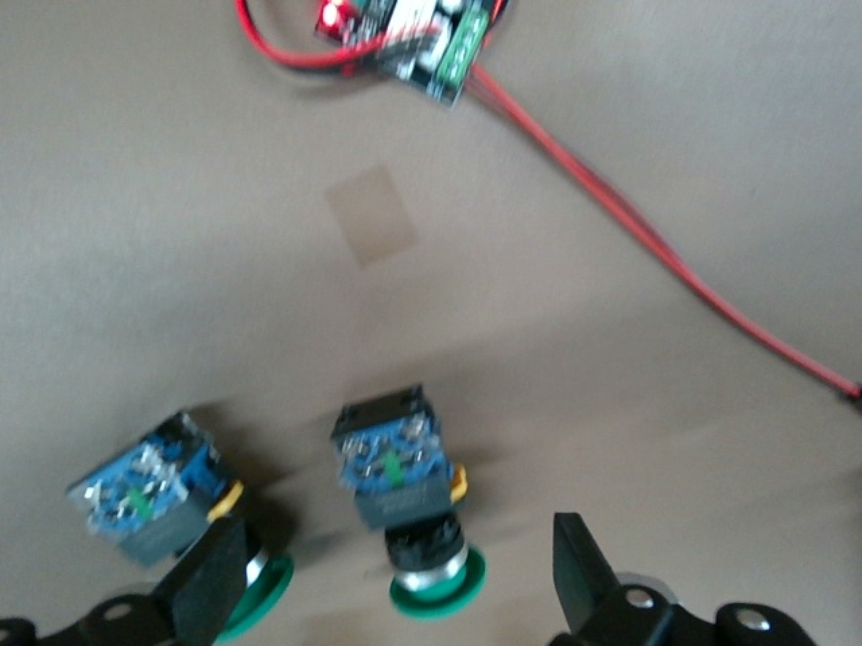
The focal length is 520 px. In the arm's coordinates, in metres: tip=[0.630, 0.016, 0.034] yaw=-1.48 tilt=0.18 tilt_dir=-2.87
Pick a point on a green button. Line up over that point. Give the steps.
Green button: at (400, 501)
Going straight down, the gripper lands at: (403, 492)
Error right in the picture: about 0.000 m
Error up in the picture: about -0.003 m
Picture right, in the arm's axes = (cos(yaw), sin(yaw)) = (cos(-1.48), sin(-1.48)) = (0.091, -0.996)
Picture up, in the arm's axes = (-sin(yaw), cos(yaw)) = (0.996, 0.091)
Move = error right * picture right + error up * picture up = 0.000 * (0.091, -0.996) + (-0.003) * (0.996, 0.091) = (-0.003, 0.000) m
Goal = tip + move = (0.630, 0.016) + (-0.003, 0.000) = (0.627, 0.016) m
Length of the move = sqrt((-0.003)^2 + 0.000^2) = 0.003 m
Lined up to begin with (within 0.02 m)? 0.003 < 0.02, so yes
